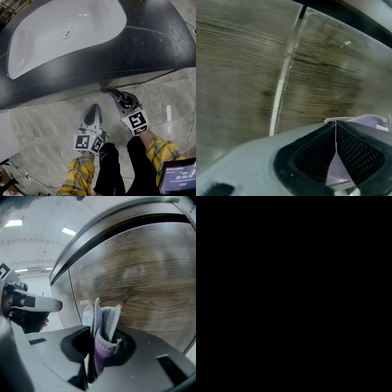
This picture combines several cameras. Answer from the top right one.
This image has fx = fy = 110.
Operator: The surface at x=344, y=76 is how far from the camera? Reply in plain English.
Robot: The scene depth at the surface at x=344, y=76 is 15.0 centimetres.
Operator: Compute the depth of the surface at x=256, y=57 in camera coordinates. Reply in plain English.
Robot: The surface at x=256, y=57 lies at roughly 13.4 centimetres from the camera.
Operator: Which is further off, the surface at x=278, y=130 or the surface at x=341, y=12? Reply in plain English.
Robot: In this photo, of the surface at x=278, y=130 and the surface at x=341, y=12, the more distant one is the surface at x=278, y=130.
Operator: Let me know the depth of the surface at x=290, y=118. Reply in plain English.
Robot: The surface at x=290, y=118 sits 17.9 centimetres from the camera.
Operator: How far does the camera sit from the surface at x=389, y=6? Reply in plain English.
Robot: Along the camera's viewing axis, the surface at x=389, y=6 is 8.5 centimetres out.
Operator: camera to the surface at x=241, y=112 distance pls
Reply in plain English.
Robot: The range from the camera to the surface at x=241, y=112 is 16.8 centimetres.
